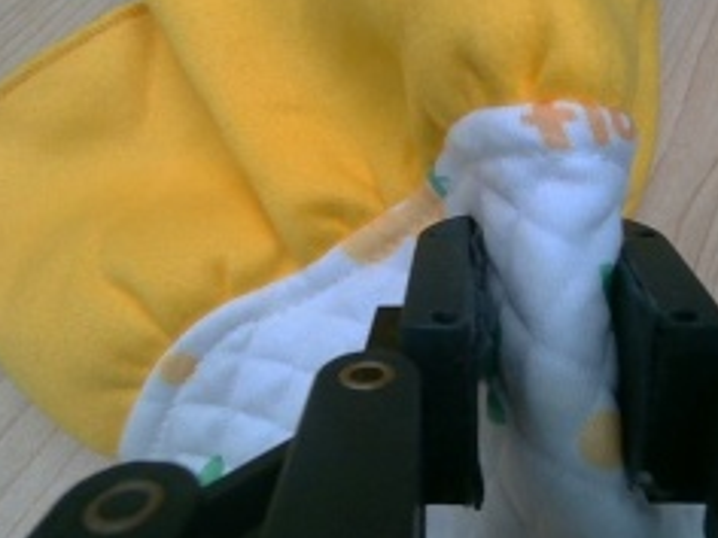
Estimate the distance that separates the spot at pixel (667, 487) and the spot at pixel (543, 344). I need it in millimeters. 23 mm.
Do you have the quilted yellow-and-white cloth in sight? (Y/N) Y.
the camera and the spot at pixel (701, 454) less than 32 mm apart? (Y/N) N.
